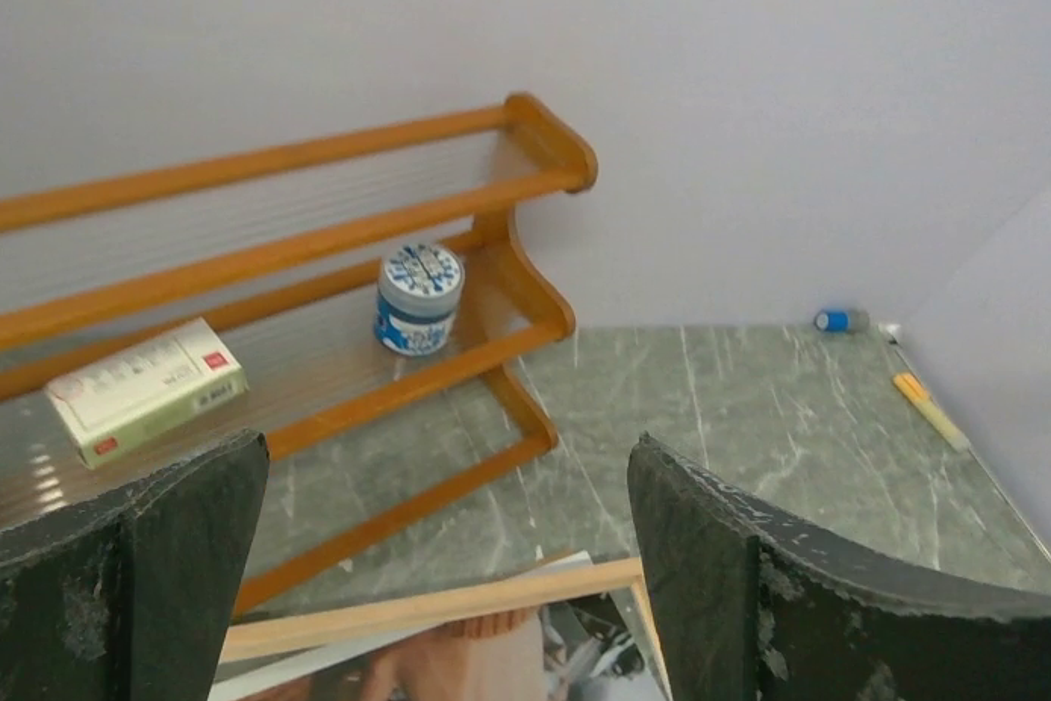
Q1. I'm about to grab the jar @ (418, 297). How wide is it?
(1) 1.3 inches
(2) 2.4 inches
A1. (2) 2.4 inches

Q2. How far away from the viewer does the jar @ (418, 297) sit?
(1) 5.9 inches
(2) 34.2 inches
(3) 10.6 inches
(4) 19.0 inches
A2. (4) 19.0 inches

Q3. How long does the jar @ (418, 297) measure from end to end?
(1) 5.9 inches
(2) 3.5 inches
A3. (2) 3.5 inches

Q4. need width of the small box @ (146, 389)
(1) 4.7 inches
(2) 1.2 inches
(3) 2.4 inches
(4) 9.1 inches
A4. (3) 2.4 inches

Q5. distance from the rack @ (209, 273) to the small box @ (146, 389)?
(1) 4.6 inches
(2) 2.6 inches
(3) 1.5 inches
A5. (1) 4.6 inches

